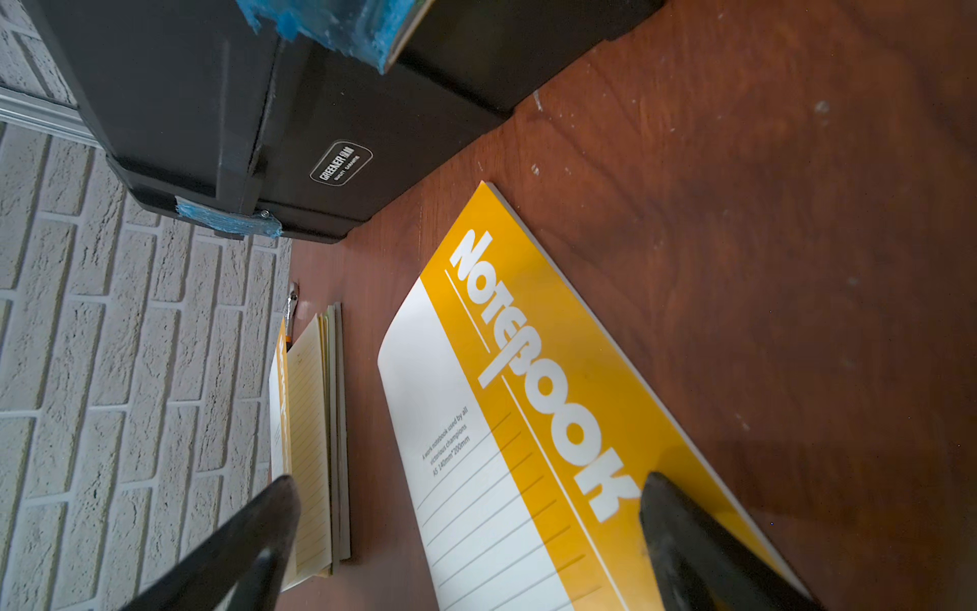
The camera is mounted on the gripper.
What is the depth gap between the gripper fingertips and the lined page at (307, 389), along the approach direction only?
0.197 meters
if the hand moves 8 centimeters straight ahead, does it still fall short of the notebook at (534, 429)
No
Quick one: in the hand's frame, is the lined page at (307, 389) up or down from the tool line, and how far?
0.132 meters down
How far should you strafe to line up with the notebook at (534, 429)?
0.024 meters right
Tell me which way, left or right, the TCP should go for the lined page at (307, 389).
Left
